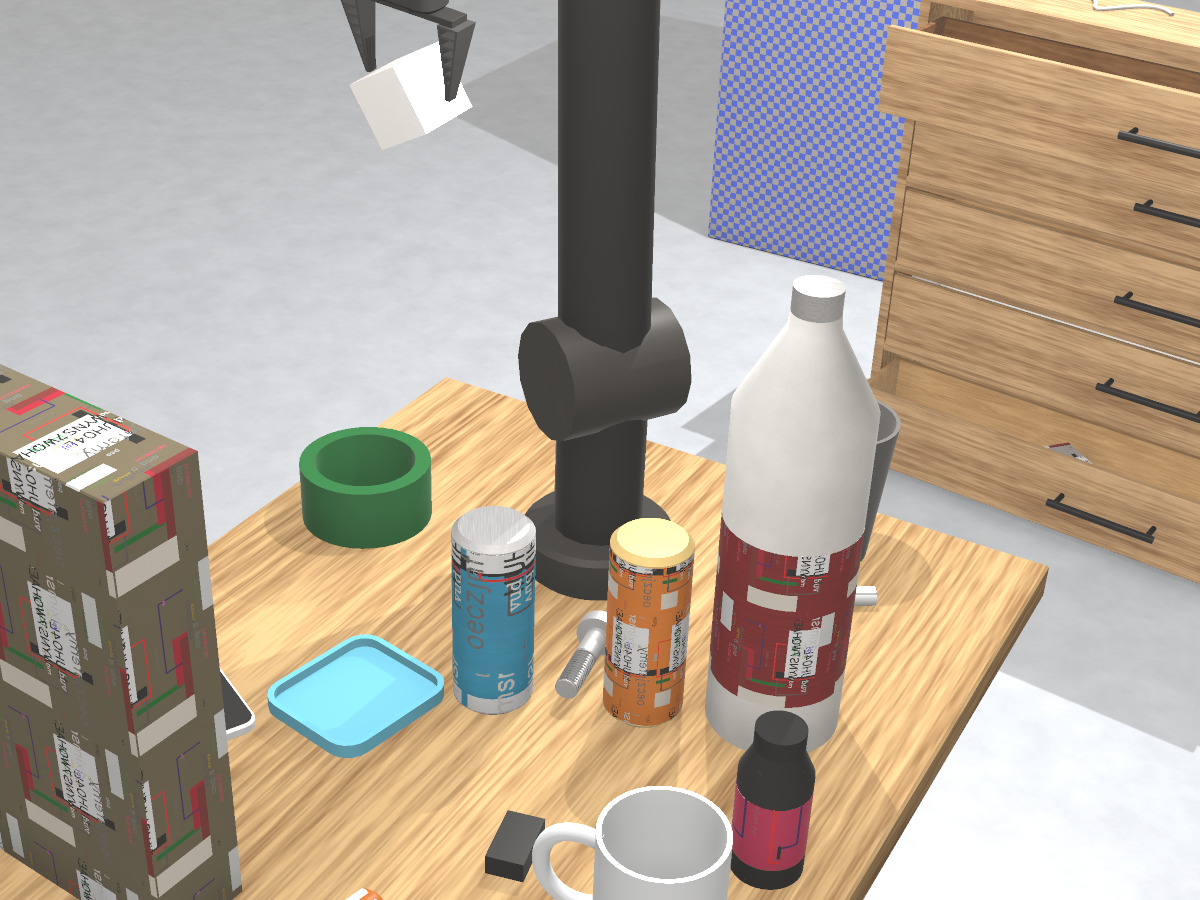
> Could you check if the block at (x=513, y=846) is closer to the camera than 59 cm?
No
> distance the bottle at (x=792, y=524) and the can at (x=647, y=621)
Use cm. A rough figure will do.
I'd say 12 cm.
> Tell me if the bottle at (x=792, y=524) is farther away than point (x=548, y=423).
No
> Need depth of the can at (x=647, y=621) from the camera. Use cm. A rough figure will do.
Roughly 105 cm.
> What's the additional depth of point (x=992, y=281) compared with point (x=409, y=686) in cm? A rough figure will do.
134 cm more distance.
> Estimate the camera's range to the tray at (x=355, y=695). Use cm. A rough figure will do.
It's 111 cm away.
